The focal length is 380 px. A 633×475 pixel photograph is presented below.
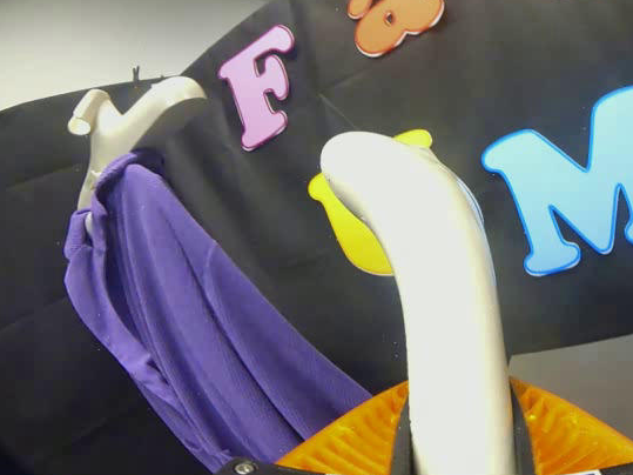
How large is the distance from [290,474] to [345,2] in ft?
3.224

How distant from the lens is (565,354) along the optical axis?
1.198ft

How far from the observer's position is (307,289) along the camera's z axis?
37.51 inches

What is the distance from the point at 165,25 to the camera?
2.015m

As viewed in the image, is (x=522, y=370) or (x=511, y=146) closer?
(x=522, y=370)

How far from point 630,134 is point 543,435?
25.37 inches

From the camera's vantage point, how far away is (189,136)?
45.49 inches

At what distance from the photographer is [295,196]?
0.927 metres

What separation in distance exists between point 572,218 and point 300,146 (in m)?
0.627

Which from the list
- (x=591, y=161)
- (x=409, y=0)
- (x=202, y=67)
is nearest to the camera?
(x=591, y=161)

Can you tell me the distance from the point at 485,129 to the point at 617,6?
38.8 cm

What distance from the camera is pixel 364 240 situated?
0.833m

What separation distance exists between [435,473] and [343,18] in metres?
0.957

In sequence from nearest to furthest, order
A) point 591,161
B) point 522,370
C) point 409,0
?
1. point 522,370
2. point 591,161
3. point 409,0

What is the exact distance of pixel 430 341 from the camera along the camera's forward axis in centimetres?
11.0

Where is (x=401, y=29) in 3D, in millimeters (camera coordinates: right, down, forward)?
(142, -504, 698)

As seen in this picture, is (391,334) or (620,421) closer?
(620,421)

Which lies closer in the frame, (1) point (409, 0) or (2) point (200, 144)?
(1) point (409, 0)

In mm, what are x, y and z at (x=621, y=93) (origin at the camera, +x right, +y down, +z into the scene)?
(489, -285, 451)

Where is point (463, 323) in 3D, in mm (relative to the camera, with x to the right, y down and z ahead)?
(43, 31, 108)

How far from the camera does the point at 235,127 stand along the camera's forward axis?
1022mm

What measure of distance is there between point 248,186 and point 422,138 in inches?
19.63

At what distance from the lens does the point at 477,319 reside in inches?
4.27
